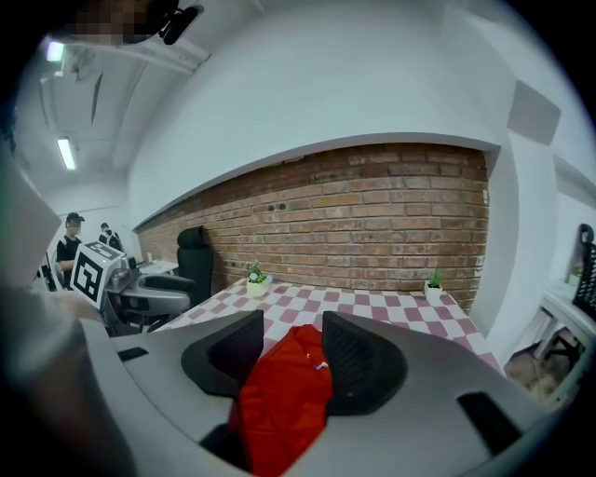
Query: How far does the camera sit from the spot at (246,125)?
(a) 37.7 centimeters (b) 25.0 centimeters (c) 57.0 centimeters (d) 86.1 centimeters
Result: c
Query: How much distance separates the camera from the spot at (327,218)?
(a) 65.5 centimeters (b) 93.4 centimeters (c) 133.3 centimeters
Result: a
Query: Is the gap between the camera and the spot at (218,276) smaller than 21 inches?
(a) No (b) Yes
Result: a
